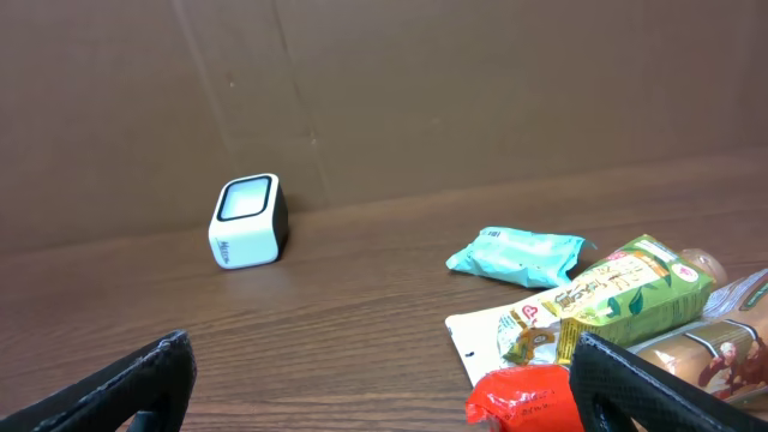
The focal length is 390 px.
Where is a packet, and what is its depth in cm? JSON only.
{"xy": [526, 258], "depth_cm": 38.7}
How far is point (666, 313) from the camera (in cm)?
23.8
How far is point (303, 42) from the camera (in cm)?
54.8
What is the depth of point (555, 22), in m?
0.50
